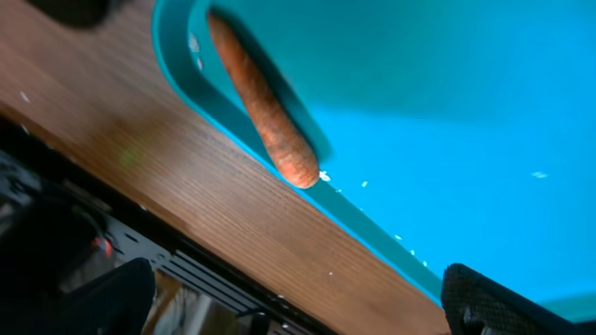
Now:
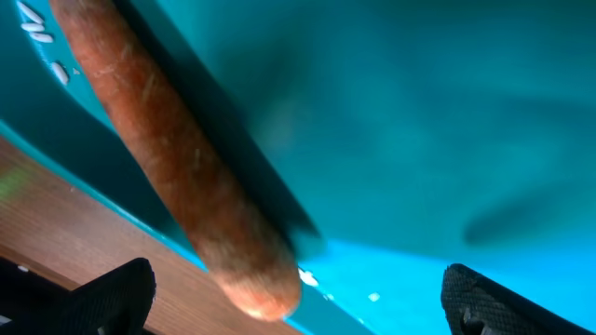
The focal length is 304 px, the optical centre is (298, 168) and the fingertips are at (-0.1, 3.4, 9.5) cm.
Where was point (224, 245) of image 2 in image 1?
[279, 135]
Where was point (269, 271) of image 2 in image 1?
[301, 153]
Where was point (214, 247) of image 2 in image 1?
[274, 137]
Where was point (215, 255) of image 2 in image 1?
[275, 141]
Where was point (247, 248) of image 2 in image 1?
[290, 137]
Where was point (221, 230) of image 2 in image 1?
[277, 126]
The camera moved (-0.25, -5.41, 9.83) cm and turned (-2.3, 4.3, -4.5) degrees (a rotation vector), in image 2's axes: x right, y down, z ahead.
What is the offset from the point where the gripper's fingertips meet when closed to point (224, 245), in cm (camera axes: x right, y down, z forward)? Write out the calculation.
Match in image 1: (279, 135)
Lens distortion: small
With the camera's turn undone = (279, 135) rotated by (2.3, -4.3, 4.5) degrees = (259, 120)
Parallax in y = 120 - 245 = -125 px
Pixels from centre = 120 - 168 = -48 px
Depth = (focal length * move down - pixels from centre * move ahead) / parallax = (304 * (-5.41) - (-48) * 9.83) / (-125) = (-1644.64 - (-471.84)) / (-125) = -1172.8 / (-125) = 9.4 cm
Right of the camera = (x - centre x) * depth / focal length = (224 - 298) * 9.4 / 304 = -2.3 cm
Down from the camera = (y - centre y) * depth / focal length = (245 - 168) * 9.4 / 304 = 2.4 cm
From the fingertips = (right, down, depth) - fingertips = (-2.3, 2.4, 9.4) - (-0.1, 3.4, 9.5) = (-2.2, -1.0, -0.1) cm
Would the fingertips close on that exact spot? maybe
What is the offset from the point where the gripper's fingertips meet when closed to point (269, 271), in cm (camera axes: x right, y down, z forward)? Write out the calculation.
Match in image 1: (301, 153)
Lens distortion: small
With the camera's turn undone = (301, 153) rotated by (2.3, -4.3, 4.5) degrees = (280, 140)
Parallax in y = 140 - 271 = -131 px
Pixels from centre = 140 - 168 = -28 px
Depth = (focal length * move down - pixels from centre * move ahead) / parallax = (304 * (-5.41) - (-28) * 9.83) / (-131) = (-1644.64 - (-275.24)) / (-131) = -1369.4 / (-131) = 10.5 cm
Right of the camera = (x - centre x) * depth / focal length = (269 - 298) * 10.5 / 304 = -1.0 cm
Down from the camera = (y - centre y) * depth / focal length = (271 - 168) * 10.5 / 304 = 3.6 cm
From the fingertips = (right, down, depth) - fingertips = (-1.0, 3.6, 10.5) - (-0.1, 3.4, 9.5) = (-0.9, 0.2, 1.0) cm
Would the fingertips close on that exact spot? maybe
